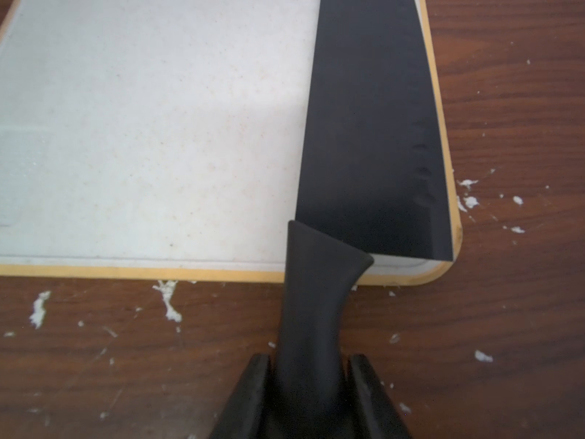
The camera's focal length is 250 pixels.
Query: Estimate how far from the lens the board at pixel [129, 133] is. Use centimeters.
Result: 13.7
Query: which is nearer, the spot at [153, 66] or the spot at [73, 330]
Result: spot at [73, 330]
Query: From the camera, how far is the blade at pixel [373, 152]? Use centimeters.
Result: 12.1
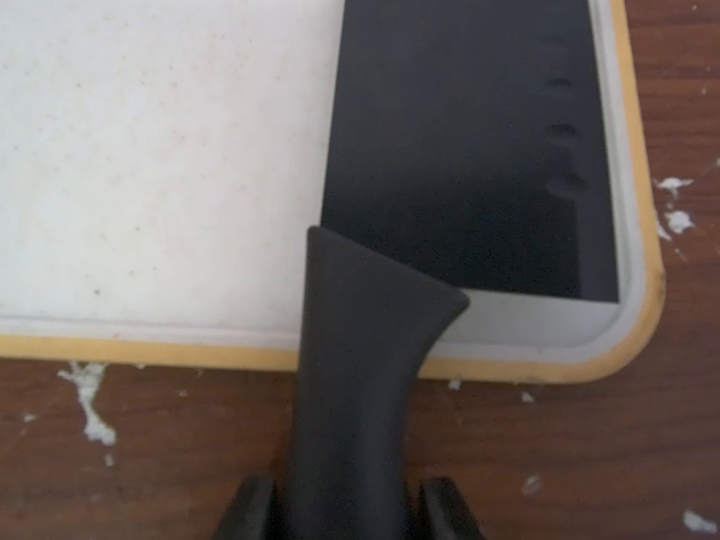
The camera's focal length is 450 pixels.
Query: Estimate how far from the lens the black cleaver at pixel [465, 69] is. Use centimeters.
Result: 12.0
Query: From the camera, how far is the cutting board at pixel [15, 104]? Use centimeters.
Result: 11.1
